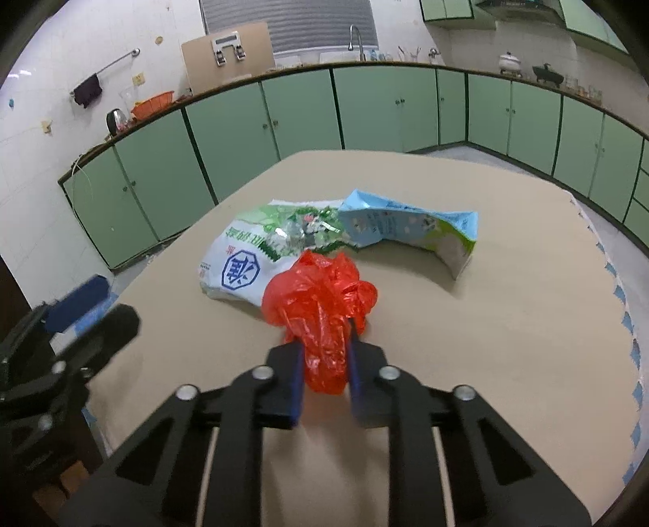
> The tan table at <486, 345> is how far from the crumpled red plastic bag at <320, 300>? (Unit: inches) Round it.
~5 inches
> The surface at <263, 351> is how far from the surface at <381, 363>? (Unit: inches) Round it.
~4 inches
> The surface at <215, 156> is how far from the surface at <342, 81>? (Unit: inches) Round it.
~35 inches
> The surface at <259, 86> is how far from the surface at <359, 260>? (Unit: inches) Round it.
~53 inches
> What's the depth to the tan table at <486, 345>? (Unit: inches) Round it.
~5 inches
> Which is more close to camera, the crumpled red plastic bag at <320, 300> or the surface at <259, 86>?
the crumpled red plastic bag at <320, 300>
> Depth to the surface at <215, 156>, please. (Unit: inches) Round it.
~47 inches
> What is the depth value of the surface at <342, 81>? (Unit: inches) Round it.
~48 inches
